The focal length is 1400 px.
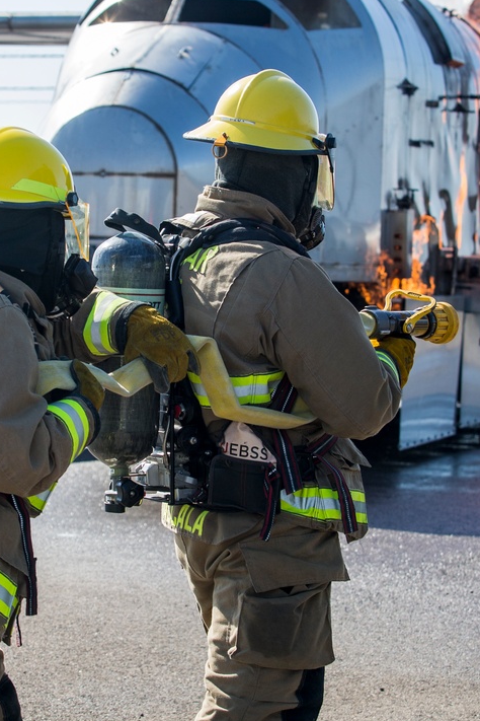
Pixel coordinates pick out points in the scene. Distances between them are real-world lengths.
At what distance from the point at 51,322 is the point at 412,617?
12.3 ft

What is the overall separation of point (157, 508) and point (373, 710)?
452 cm

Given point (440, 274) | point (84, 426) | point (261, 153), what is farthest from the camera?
point (440, 274)

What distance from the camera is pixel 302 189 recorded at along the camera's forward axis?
14.0 feet

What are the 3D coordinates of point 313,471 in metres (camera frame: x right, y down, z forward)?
(0.21, 0.31, 3.97)

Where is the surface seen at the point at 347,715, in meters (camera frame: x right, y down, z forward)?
(0.41, 1.35, 5.41)

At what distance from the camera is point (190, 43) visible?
10.0m

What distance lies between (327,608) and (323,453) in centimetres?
44

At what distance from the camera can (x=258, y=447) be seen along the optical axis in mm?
3941

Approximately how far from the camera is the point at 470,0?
16541 mm

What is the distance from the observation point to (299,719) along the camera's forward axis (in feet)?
12.5

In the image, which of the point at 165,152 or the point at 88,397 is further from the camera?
the point at 165,152

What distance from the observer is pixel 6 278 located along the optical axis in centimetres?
359

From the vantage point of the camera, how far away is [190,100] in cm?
958

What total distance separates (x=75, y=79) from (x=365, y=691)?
600cm

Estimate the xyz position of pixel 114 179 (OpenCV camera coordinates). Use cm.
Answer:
(-85, -123, 947)

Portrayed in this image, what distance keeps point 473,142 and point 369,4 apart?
2574mm

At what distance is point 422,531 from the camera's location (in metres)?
9.17

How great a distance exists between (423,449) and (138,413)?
385 inches

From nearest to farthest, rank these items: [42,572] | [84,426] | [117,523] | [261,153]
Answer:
[84,426]
[261,153]
[42,572]
[117,523]

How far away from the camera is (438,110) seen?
12169 mm

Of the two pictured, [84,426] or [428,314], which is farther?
[428,314]

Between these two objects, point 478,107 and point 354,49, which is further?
point 478,107
